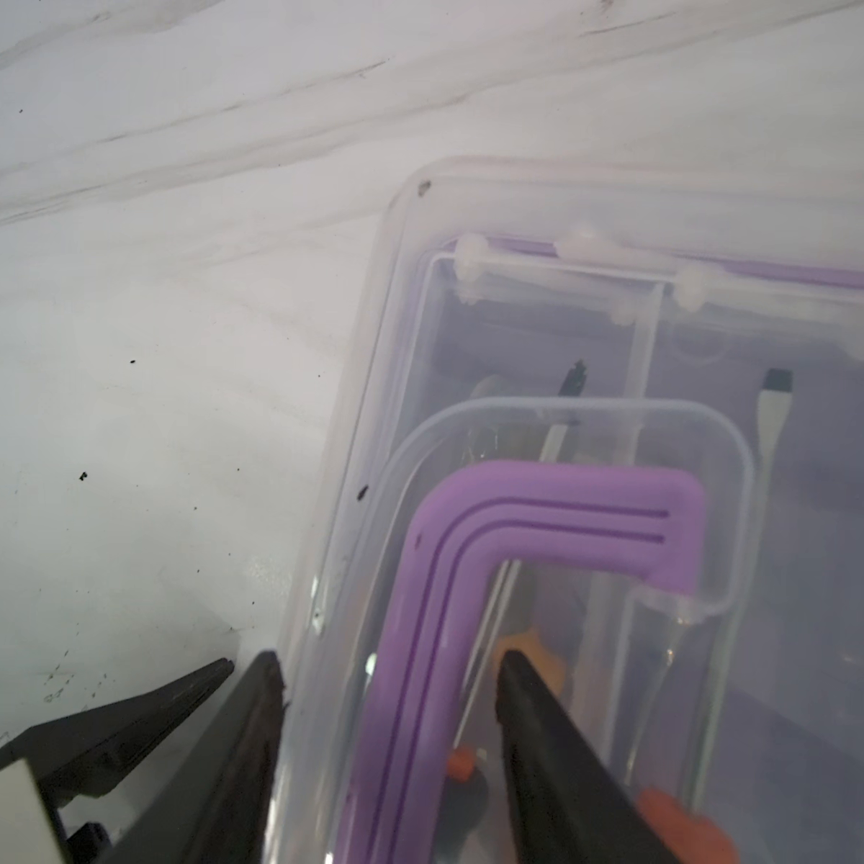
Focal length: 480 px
* **the purple handle at column 538, row 524 left-right relation to gripper:** Right
* **end effector approach offset of the purple handle at column 538, row 524:** 0.5 inches
